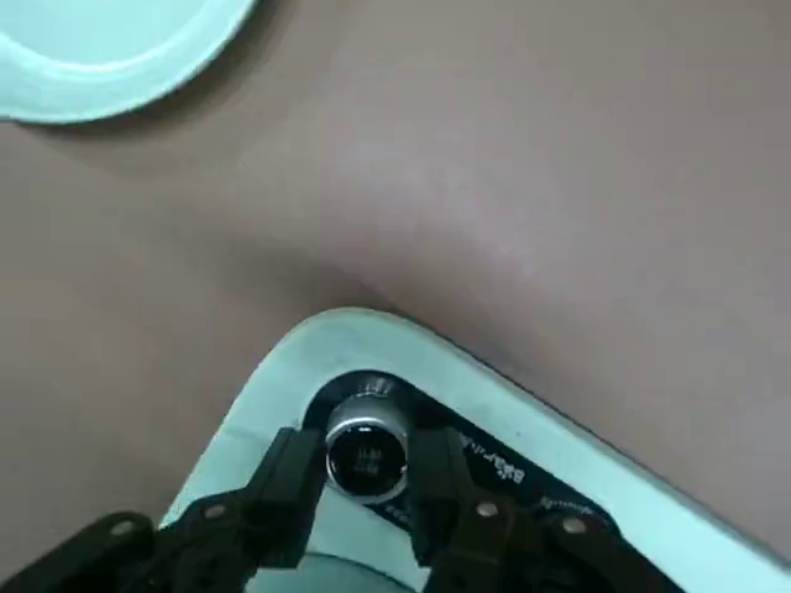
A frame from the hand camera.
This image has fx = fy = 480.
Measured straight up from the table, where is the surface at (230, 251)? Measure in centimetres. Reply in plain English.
Measured up from the table, the surface at (230, 251) is at 0.0 centimetres.
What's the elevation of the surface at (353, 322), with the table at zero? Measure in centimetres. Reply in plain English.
Relative to the table, the height of the surface at (353, 322) is 5.5 centimetres.
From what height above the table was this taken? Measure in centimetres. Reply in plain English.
The lens's height over the table is 22.5 centimetres.
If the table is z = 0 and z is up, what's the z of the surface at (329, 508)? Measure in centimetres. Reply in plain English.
Relative to the table, the height of the surface at (329, 508) is 5.6 centimetres.
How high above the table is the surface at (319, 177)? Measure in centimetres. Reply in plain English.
Measured up from the table, the surface at (319, 177) is at 0.0 centimetres.
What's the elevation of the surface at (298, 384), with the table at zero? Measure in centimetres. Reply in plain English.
The surface at (298, 384) is 5.6 centimetres above the table.
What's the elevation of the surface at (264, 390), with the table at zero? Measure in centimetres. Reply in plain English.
Relative to the table, the height of the surface at (264, 390) is 5.5 centimetres.
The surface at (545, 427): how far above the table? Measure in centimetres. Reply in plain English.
The surface at (545, 427) is 5.6 centimetres above the table.
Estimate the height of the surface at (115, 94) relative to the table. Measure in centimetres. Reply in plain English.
Measured up from the table, the surface at (115, 94) is at 1.8 centimetres.
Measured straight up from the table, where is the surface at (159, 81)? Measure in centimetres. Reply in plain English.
Relative to the table, the height of the surface at (159, 81) is 1.9 centimetres.
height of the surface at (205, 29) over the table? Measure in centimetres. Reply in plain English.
The surface at (205, 29) is 1.5 centimetres above the table.
